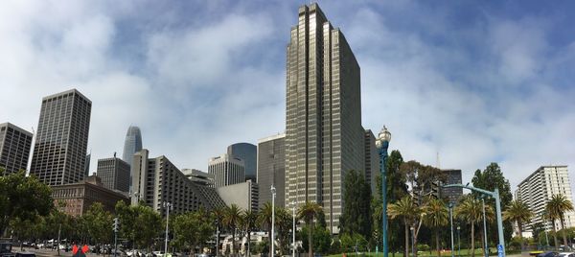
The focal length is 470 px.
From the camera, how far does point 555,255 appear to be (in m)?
57.8

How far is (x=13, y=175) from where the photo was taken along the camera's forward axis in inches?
2338

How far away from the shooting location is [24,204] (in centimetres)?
6031

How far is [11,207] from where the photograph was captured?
2356 inches

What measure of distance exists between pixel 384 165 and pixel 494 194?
22.9 feet

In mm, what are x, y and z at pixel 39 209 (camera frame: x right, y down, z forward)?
(-32489, 10620, 62156)

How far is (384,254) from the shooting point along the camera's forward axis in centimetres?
2214

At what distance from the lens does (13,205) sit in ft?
196

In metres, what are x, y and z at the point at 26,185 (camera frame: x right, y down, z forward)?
(-32.91, 7.18, 59.72)

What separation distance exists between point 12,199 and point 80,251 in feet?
150

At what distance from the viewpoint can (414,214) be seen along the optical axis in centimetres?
7888

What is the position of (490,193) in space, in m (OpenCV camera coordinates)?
(11.05, 3.53, 25.83)

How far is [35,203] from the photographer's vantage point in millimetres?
61312

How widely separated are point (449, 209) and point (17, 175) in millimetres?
64994

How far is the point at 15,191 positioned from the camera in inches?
2317

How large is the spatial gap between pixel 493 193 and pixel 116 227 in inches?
1327
